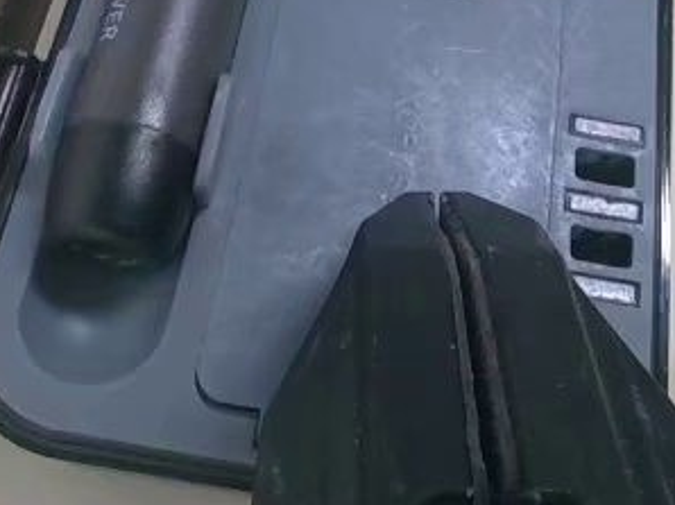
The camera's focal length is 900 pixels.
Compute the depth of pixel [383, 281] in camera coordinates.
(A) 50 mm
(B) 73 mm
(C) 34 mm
(B)
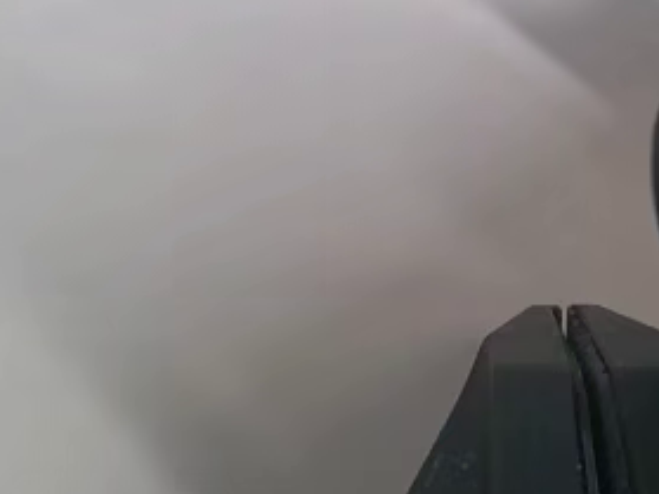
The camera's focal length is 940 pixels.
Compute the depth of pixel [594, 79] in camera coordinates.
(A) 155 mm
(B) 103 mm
(A)
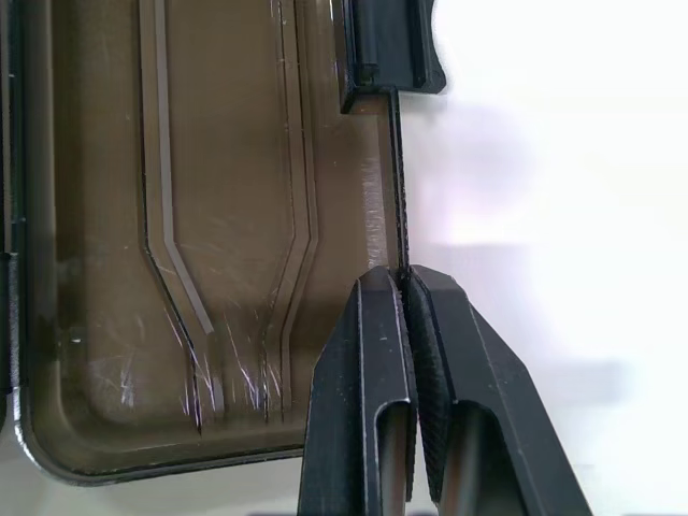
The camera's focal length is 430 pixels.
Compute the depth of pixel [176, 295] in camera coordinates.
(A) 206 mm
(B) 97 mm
(B)
